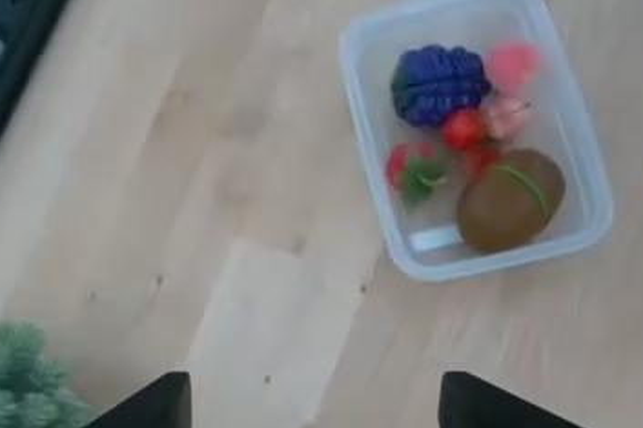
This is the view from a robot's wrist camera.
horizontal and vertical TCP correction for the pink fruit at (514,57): 133 mm right, 72 mm up
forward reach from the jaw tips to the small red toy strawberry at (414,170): 267 mm
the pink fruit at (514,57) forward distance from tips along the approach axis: 272 mm
